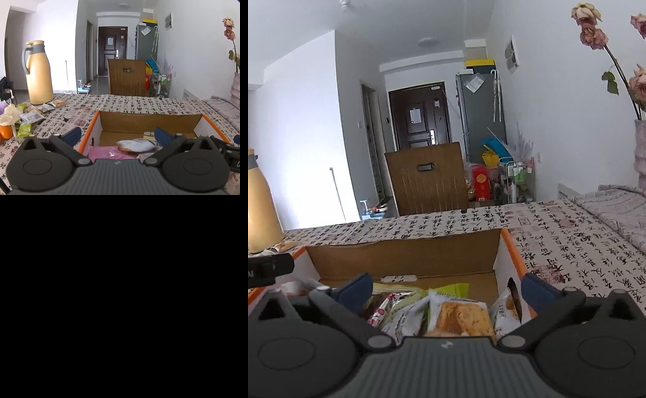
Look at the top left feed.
**What's the distance to the spot at pixel (111, 122) from the camera position? Give it in millimetres. No need to be exact. Number only.**
314

**What's the distance to the spot at pixel (174, 20) from the camera position? Give it in millimetres. No need to be exact. Number only.**
1509

**What's the distance to the yellow thermos at pixel (39, 73) from the camera position? Give it in millimetres. No need to be exact. Number only.**
425

**What's the distance to the tablecloth at pixel (120, 102) from the camera position? Give it in millimetres. No need to be exact. Number only.**
529

**What's the distance to the wooden chair at pixel (126, 76) from the camera position? Give it in millimetres. No need to be exact. Number only.**
1104

**What's the distance to the cardboard box at pixel (144, 124) from the camera position? Give it in millimetres. No need to be exact. Number only.**
311

**what depth is the spot at pixel (183, 144) at
Give it in millimetres. No need to be exact. Number only.**
78

